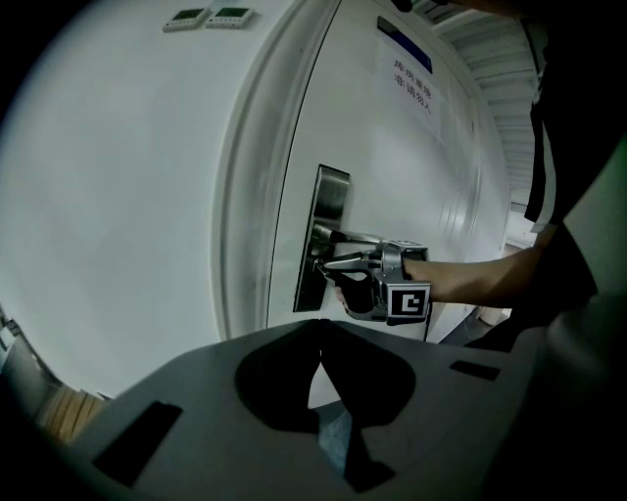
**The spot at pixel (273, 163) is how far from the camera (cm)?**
22.9 centimeters

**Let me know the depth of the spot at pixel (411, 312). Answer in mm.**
167 millimeters

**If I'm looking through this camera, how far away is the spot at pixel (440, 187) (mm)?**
420 millimeters

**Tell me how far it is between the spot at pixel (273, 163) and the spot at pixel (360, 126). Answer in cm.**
21.2 centimeters

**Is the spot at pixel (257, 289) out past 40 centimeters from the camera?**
no

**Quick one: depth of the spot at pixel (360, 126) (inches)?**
10.4 inches

